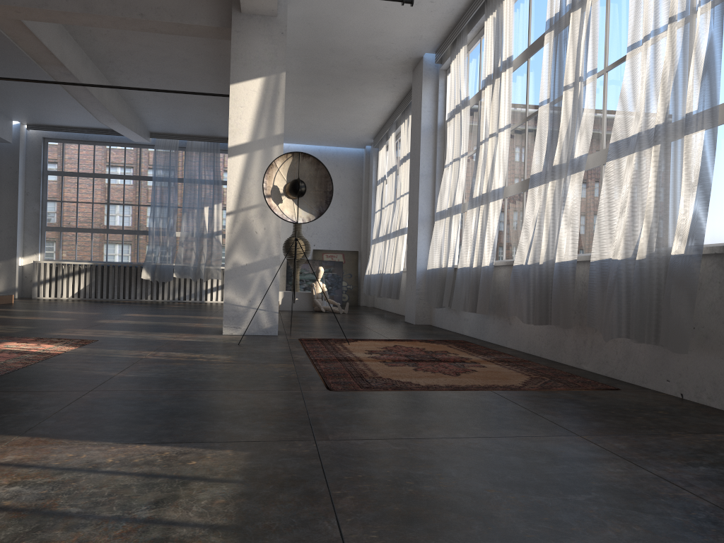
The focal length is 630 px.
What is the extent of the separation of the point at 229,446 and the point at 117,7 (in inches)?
239

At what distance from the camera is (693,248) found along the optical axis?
3.31 meters

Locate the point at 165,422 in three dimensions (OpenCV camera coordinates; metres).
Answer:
(-0.94, 0.58, 2.64)

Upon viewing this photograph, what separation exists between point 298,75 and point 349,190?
227 inches

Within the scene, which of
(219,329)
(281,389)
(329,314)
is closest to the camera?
(281,389)

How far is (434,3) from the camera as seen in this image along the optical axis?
748cm

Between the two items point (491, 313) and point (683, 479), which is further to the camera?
point (491, 313)

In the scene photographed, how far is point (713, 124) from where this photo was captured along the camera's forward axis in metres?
3.33

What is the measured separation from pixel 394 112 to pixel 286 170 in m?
6.42

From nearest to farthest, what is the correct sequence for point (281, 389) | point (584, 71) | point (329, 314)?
point (281, 389), point (584, 71), point (329, 314)

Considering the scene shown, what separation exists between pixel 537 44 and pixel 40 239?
12.9 m

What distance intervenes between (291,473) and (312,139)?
13680 mm

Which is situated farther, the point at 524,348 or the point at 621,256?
the point at 524,348

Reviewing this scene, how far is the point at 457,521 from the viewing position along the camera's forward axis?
164 centimetres

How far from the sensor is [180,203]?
15143 millimetres

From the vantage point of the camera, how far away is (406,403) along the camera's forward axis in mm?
3217

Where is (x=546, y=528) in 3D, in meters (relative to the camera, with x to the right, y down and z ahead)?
(0.41, 0.63, 1.61)

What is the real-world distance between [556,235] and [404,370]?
1674 millimetres

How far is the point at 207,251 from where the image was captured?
48.6 feet

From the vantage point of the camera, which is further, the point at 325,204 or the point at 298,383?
the point at 325,204

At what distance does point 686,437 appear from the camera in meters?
2.66

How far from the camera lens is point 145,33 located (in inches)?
342

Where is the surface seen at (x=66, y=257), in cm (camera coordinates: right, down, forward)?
(-755, -64, 1469)
